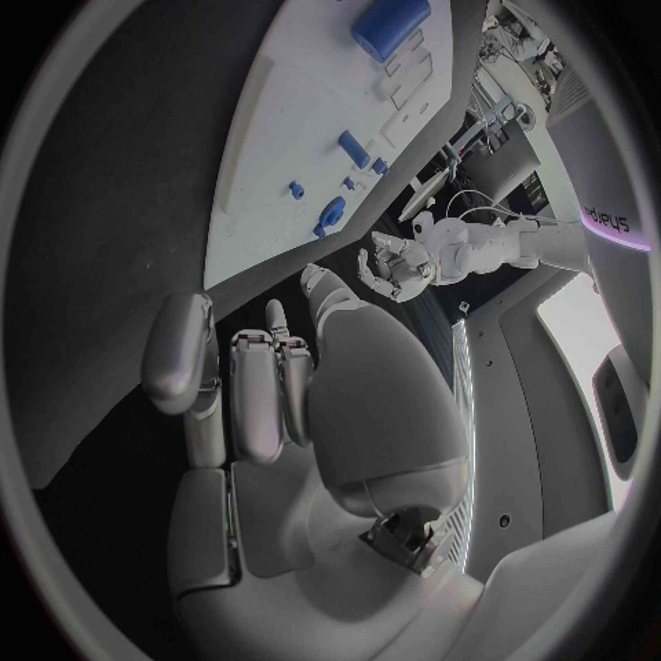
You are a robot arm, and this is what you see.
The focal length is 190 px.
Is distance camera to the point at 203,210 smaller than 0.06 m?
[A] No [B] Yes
A
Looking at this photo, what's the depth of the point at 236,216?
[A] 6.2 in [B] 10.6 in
A
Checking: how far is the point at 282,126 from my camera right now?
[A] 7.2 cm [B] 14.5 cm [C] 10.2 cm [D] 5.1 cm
C
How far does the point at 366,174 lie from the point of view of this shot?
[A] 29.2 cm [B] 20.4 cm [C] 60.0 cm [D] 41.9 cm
A
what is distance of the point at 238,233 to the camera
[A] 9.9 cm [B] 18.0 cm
B
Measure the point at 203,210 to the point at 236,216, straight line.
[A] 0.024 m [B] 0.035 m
B
